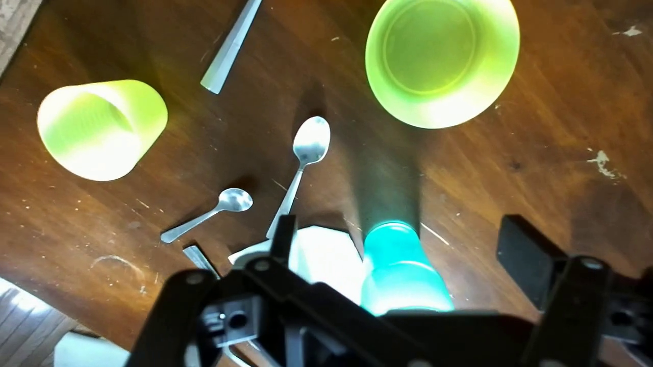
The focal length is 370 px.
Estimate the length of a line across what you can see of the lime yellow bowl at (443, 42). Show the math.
Real size: about 12.0 cm
Edge pixels: (366, 64), (515, 64)
Apparent size = 515 - 366 = 149 px
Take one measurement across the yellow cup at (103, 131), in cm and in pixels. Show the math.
Real size: about 7.8 cm
Edge pixels: (98, 82), (109, 180)
Apparent size = sqrt((109 - 98)^2 + (180 - 82)^2) = 99 px
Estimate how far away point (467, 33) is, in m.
0.33
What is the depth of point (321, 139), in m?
0.37
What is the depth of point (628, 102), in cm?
36.0
